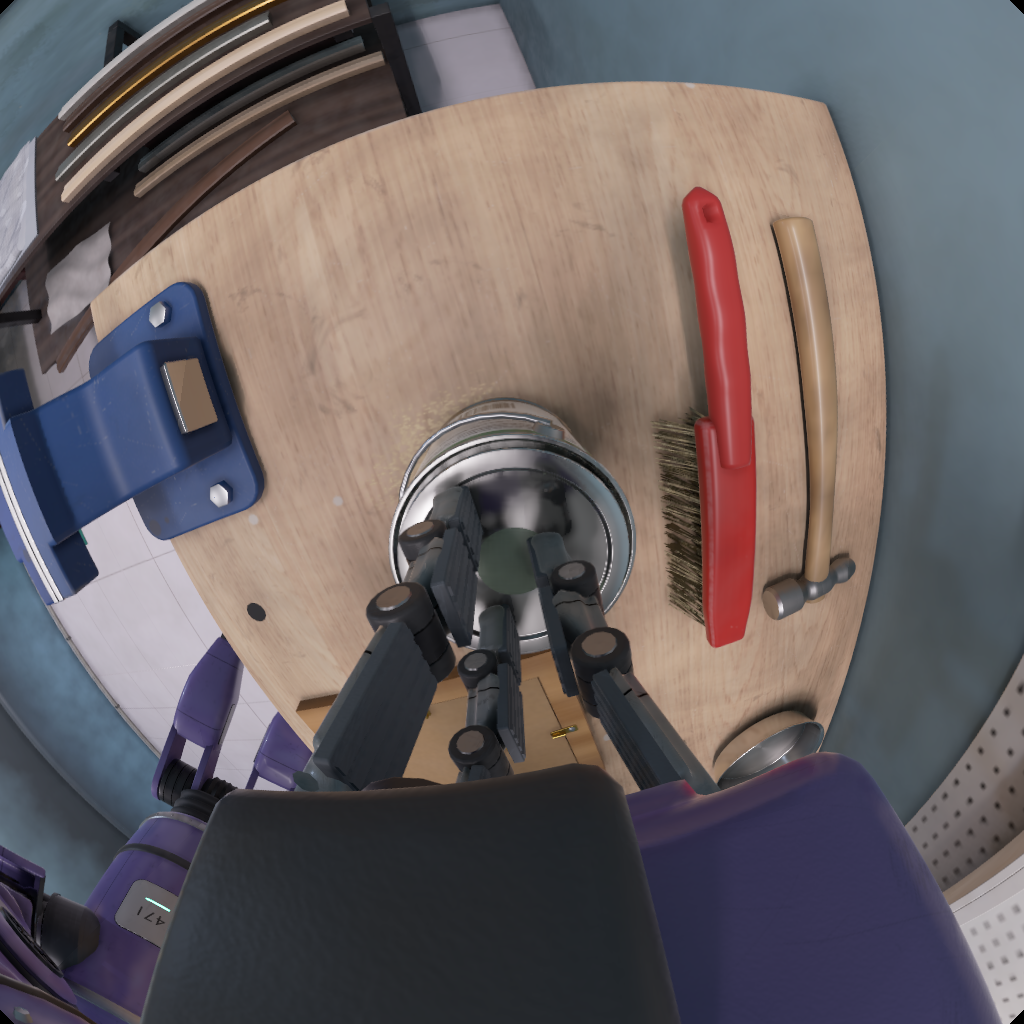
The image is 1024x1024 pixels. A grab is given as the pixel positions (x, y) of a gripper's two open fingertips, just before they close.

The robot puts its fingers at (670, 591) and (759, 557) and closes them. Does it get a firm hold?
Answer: No

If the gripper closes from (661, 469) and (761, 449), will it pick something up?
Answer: Yes

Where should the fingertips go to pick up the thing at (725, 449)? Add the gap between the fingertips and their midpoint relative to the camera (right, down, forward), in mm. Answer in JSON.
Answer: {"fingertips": [[654, 476], [767, 462]], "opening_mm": 81, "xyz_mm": [122, -26, 238]}

